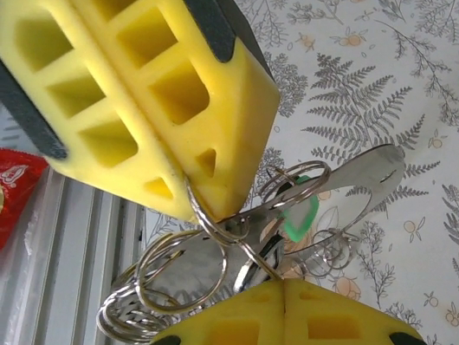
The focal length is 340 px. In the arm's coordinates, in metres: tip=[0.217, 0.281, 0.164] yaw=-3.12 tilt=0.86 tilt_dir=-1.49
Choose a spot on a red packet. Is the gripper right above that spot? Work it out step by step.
Red packet: at (22, 168)
Spot straight below the gripper: (299, 309)
Offset right in the image ≈ -0.223 m
Offset up in the image ≈ 0.110 m
Image right, in the arm's axes = (cos(yaw), sin(yaw)) = (cos(-3.12), sin(-3.12)) = (-1.000, -0.022)
Image up, in the arm's axes = (-sin(yaw), cos(yaw)) = (0.022, -1.000)
Move = offset right · image right + offset up · image up = -0.223 · (-1.000, -0.022) + 0.110 · (0.022, -1.000) = (0.225, -0.105) m
Target = tip + move = (0.217, 0.281) + (0.225, -0.105) = (0.442, 0.176) m
Length of the move = √(0.225² + (-0.105)²) = 0.248 m
Lined up (within 0.02 m)? 0.248 ≥ 0.02, so no
